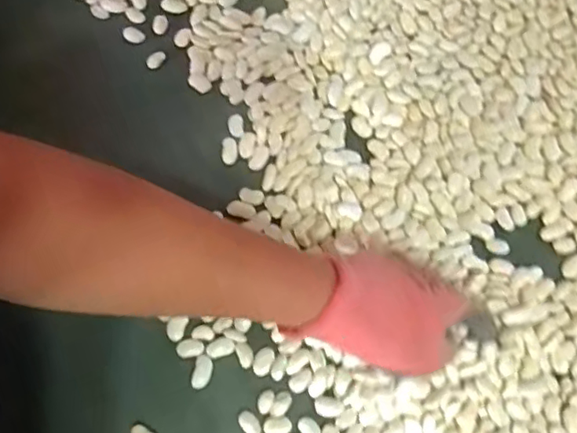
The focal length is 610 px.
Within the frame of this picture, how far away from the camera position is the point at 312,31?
0.539 metres

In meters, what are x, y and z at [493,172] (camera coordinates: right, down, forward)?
(0.169, -0.036, 0.502)

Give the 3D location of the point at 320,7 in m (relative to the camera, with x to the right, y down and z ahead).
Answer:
(0.028, -0.185, 0.543)

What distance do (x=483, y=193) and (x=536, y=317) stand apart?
10.7cm

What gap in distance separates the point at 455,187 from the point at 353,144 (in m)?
0.091

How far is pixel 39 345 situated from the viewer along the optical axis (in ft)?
1.585

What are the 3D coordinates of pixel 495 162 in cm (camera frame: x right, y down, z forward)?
(17.2, -4.5, 50.4)

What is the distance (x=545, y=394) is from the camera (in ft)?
1.461

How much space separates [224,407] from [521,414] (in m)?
0.217

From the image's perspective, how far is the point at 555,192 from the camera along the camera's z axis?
1.638ft

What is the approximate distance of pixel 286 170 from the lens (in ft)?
1.629

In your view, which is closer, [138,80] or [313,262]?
[313,262]

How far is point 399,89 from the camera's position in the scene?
0.524 metres

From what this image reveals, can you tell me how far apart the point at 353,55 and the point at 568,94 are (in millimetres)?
187

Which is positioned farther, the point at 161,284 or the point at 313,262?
the point at 313,262

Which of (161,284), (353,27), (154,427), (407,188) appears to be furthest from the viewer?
(353,27)

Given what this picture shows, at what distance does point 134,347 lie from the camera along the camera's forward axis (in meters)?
0.467

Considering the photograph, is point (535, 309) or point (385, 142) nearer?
point (535, 309)

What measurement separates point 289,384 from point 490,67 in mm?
321

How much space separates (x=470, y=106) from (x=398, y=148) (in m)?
0.074

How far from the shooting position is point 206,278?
0.328 meters

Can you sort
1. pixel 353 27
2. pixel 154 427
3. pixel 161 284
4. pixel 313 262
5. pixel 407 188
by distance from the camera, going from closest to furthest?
pixel 161 284 < pixel 313 262 < pixel 154 427 < pixel 407 188 < pixel 353 27

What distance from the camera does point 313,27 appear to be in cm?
53.9
